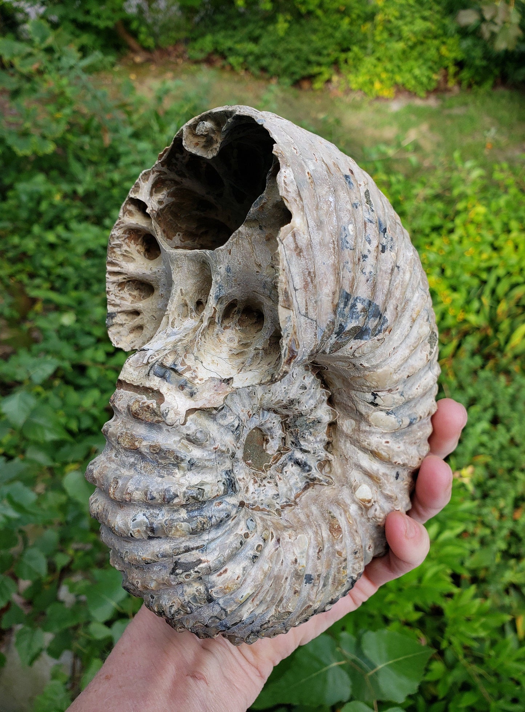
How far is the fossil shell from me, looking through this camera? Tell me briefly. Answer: The fossil shell sits 20.9 centimetres from the camera.
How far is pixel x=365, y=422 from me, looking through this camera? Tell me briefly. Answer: Pixel x=365, y=422 sits 24.2 centimetres from the camera.
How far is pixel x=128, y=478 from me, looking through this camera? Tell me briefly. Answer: Pixel x=128, y=478 sits 19.9 centimetres from the camera.
